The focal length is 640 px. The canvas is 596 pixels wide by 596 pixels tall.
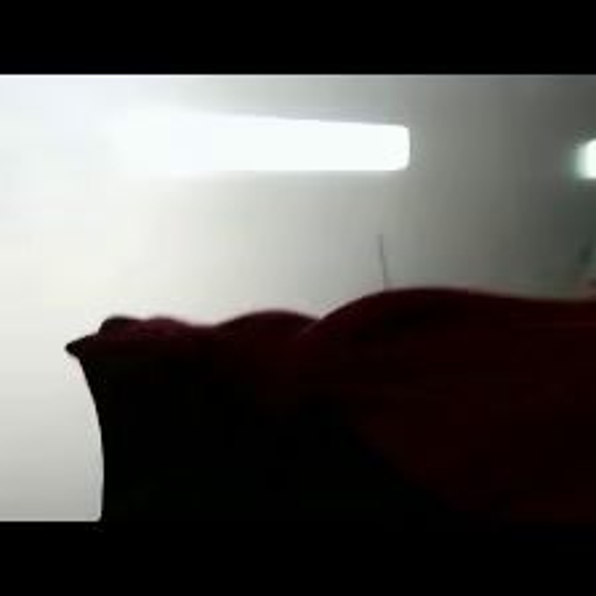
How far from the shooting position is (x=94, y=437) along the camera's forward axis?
0.831ft

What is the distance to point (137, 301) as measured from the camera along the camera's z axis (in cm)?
25.0
